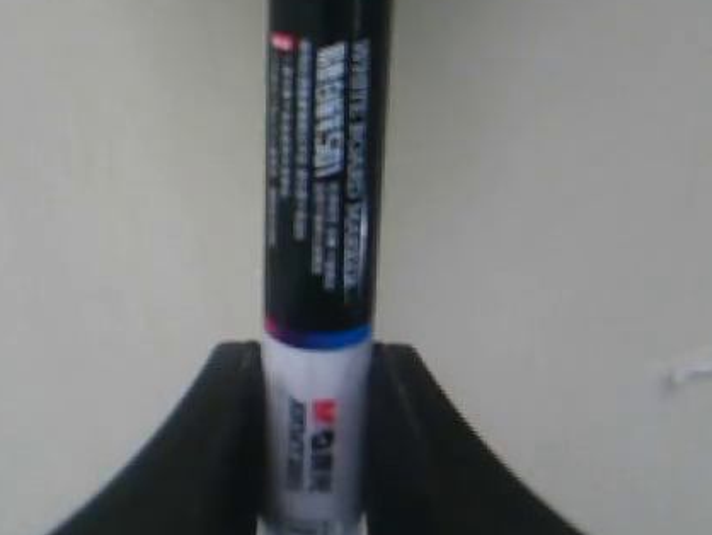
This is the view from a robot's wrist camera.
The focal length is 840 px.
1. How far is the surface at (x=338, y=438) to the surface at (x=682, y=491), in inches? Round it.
6 inches
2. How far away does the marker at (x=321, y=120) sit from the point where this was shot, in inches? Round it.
4 inches
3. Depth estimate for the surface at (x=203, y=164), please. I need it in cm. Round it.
17 centimeters
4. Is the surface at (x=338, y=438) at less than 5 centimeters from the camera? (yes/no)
no
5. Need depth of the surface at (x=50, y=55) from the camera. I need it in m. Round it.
0.15 meters
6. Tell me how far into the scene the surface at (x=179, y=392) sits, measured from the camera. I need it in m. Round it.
0.22 meters
